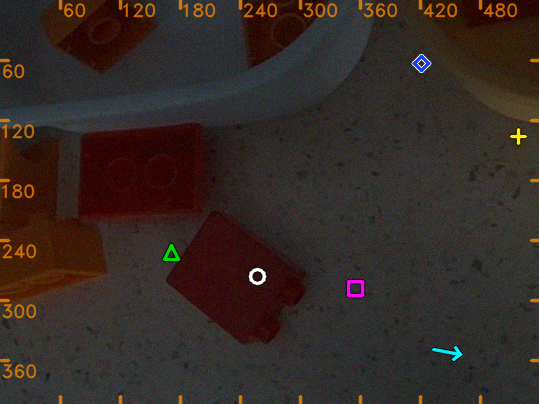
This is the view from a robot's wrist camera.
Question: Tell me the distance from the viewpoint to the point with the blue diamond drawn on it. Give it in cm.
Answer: Approx. 22.9 cm.

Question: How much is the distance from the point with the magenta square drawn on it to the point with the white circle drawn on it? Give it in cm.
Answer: Approx. 3.5 cm.

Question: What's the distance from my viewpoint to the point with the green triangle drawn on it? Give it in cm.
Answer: Approx. 25.1 cm.

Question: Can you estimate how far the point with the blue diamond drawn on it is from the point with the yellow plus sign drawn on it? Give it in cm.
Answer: Approx. 4.5 cm.

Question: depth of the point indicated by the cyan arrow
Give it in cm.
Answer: Approx. 21.0 cm.

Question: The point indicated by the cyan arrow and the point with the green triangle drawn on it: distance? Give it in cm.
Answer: Approx. 11.5 cm.

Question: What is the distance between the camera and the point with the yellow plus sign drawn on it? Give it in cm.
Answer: Approx. 21.4 cm.

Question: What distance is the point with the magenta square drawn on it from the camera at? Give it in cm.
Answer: Approx. 22.5 cm.

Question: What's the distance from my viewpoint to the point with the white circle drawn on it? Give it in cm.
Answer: Approx. 22.2 cm.

